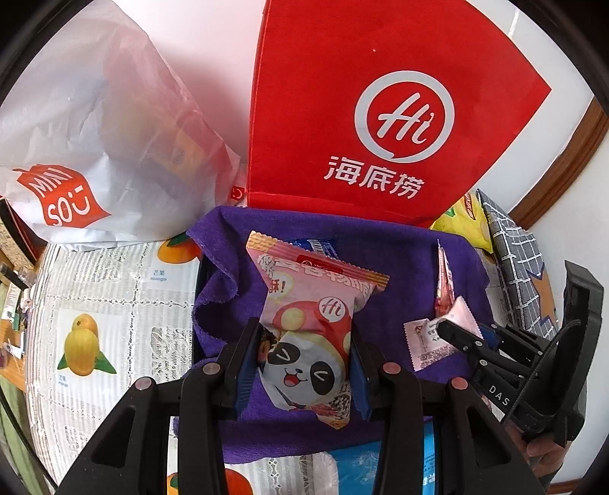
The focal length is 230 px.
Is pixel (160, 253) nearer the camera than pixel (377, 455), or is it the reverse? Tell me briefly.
Pixel (377, 455), by the look of it.

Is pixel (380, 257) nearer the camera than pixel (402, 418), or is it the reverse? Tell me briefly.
Pixel (402, 418), by the look of it.

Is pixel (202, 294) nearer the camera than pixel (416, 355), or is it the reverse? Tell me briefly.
Pixel (202, 294), by the look of it.

